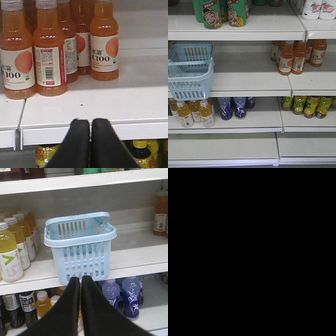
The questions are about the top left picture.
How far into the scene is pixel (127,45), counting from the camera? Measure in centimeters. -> 88.9cm
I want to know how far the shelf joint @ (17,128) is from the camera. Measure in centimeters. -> 57.8cm
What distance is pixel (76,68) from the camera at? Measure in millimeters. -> 743mm
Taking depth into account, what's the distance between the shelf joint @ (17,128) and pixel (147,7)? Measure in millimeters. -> 478mm
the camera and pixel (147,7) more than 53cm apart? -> yes
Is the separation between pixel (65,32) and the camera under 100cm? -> yes
